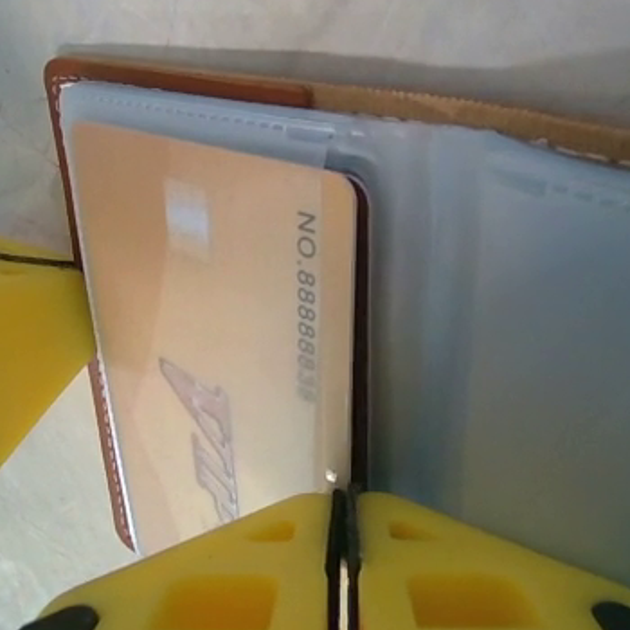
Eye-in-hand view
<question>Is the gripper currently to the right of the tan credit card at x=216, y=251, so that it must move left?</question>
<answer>Yes</answer>
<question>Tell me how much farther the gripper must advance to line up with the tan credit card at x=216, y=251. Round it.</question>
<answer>0.02 m</answer>
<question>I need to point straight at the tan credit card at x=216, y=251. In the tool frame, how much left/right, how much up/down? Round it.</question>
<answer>0.02 m left, then 0.03 m up</answer>
